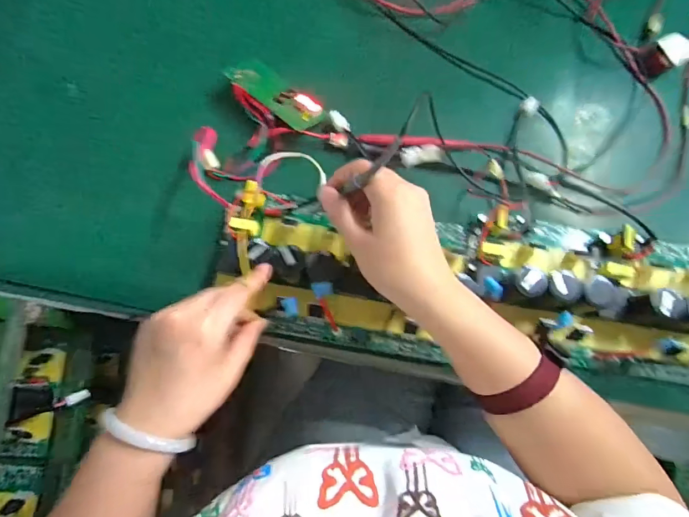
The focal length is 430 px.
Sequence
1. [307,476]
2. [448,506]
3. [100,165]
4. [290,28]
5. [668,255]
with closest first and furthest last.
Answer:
[448,506] → [307,476] → [668,255] → [100,165] → [290,28]

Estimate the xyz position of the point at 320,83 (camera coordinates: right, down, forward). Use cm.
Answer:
(-2.9, -21.8, 53.9)

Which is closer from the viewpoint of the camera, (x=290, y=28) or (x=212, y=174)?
(x=212, y=174)

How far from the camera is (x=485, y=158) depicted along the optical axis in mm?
431

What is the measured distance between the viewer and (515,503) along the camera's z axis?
0.283 m

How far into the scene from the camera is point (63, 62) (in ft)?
1.615

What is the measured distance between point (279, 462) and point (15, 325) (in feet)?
0.905

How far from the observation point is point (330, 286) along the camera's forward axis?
38.1cm

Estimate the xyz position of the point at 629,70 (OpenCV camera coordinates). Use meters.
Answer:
(0.316, -0.208, 0.460)

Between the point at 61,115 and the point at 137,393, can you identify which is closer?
the point at 137,393

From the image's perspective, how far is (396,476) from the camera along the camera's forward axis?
0.294 m

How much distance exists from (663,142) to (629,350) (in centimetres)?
22.9

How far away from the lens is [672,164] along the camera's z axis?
43.4 cm

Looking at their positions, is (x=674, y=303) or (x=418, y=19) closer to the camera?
(x=674, y=303)

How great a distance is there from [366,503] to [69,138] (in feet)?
1.522

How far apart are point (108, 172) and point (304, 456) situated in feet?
1.168

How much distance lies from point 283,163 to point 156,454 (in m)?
0.295

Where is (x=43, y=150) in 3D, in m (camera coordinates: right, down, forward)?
(-0.317, -0.114, 0.471)

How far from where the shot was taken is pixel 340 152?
46.3cm

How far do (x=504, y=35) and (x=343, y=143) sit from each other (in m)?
0.240

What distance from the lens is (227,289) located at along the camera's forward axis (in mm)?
331

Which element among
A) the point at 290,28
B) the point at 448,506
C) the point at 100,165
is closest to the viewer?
the point at 448,506

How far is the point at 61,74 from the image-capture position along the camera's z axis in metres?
0.490
